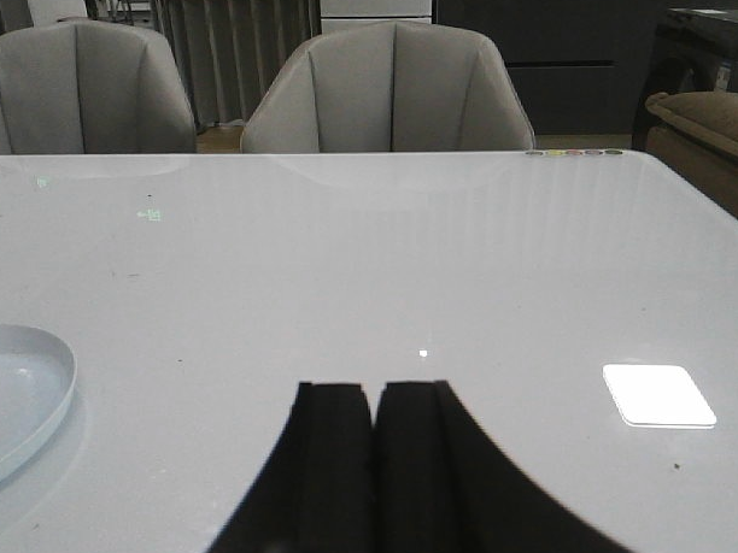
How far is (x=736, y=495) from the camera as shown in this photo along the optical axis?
32.1 cm

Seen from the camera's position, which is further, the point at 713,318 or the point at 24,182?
the point at 24,182

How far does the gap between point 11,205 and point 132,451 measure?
0.505 metres

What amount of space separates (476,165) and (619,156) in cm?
21.0

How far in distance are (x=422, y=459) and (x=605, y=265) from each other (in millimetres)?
513

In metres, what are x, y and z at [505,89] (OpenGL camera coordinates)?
(0.223, 0.305, -0.970)

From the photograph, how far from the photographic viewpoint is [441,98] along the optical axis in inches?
40.08

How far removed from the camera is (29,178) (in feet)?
2.652

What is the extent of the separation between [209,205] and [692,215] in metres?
0.553

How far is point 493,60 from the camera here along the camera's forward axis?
993mm

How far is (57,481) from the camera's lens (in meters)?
0.335

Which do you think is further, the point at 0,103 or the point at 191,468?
the point at 0,103

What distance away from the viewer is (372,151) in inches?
41.34

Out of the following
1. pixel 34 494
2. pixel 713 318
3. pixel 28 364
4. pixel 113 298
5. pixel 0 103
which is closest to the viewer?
pixel 34 494

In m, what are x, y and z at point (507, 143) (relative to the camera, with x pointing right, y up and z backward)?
(0.221, 0.212, -0.950)

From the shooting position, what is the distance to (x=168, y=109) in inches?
42.29

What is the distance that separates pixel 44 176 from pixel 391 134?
55.2 cm

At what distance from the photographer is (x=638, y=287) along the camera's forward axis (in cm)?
52.2

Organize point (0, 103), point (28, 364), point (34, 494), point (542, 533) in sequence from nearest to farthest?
point (542, 533), point (34, 494), point (28, 364), point (0, 103)

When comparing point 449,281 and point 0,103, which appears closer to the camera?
point 449,281

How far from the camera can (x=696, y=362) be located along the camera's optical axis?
1.398 feet

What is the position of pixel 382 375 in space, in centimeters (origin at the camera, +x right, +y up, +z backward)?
(1.0, -6.9, -41.6)

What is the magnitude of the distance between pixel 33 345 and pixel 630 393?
422 mm
